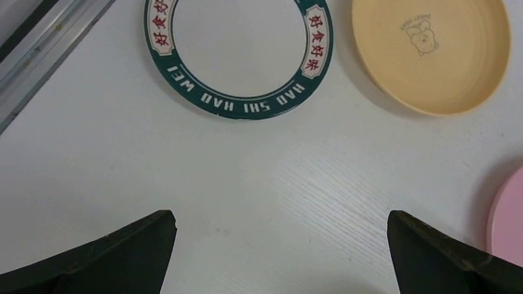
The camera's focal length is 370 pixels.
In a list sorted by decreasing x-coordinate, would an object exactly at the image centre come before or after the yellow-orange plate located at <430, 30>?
after
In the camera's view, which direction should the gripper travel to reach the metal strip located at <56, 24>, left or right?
left
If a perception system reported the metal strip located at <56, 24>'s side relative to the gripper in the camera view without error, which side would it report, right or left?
left
